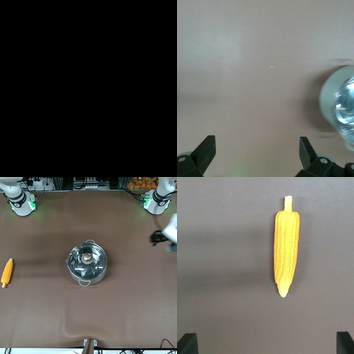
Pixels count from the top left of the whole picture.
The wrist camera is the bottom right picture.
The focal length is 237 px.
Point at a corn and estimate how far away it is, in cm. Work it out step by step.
Position in the image: (287, 245)
Edge pixels: (282, 297), (288, 196)
Size in pixels = √((288 - 282)² + (297 - 196)²) = 101 px
Actual size ≈ 20.7 cm
Depth = focal length × actual size / size in pixels = 237 × 20.7 / 101 = 48.6 cm
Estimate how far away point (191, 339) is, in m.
0.140
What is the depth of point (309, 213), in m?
0.481
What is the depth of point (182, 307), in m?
0.523
